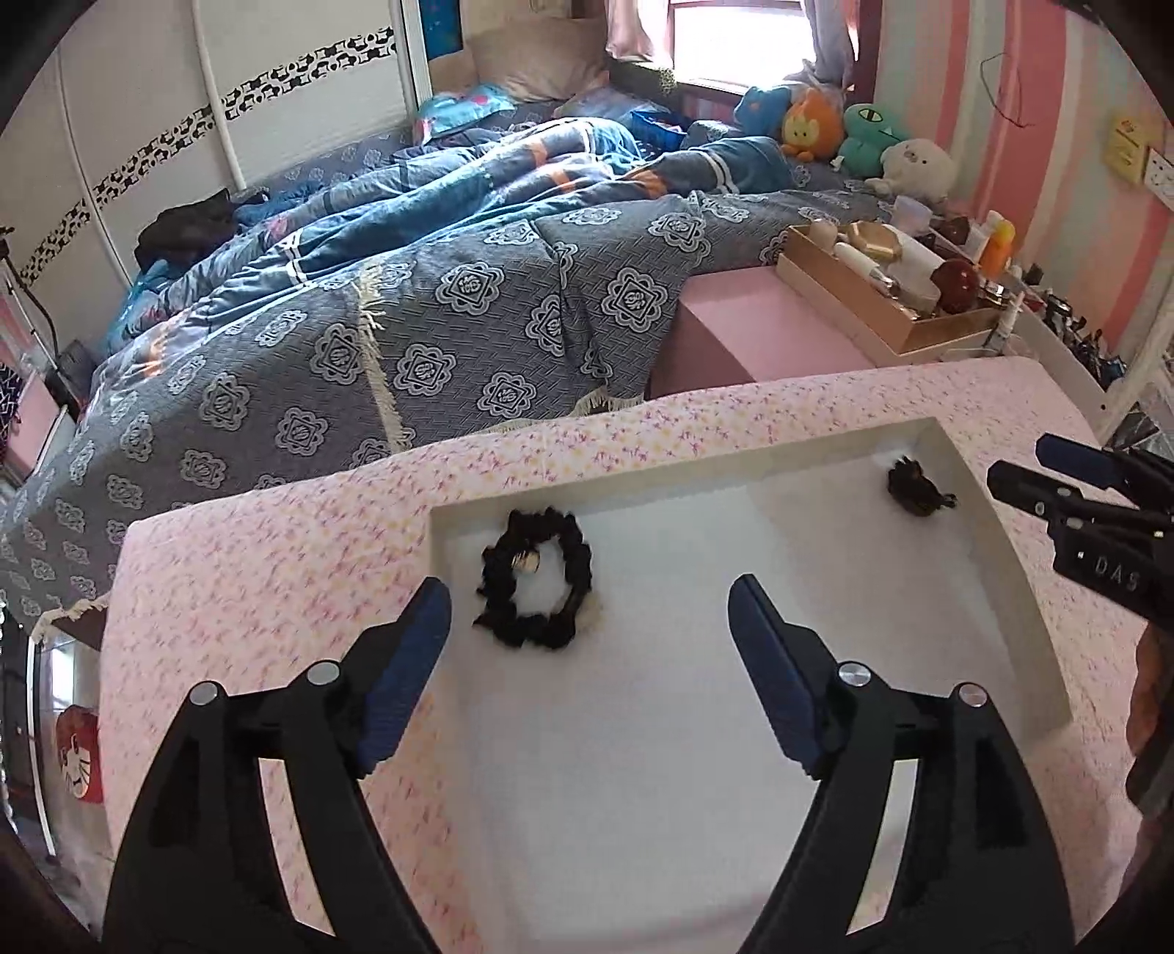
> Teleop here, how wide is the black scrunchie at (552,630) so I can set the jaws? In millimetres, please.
About 51mm.
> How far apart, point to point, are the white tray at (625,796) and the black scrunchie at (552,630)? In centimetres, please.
~9cm
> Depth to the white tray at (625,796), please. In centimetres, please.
Around 16cm.
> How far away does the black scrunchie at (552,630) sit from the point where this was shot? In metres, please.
The black scrunchie at (552,630) sits about 0.20m away.
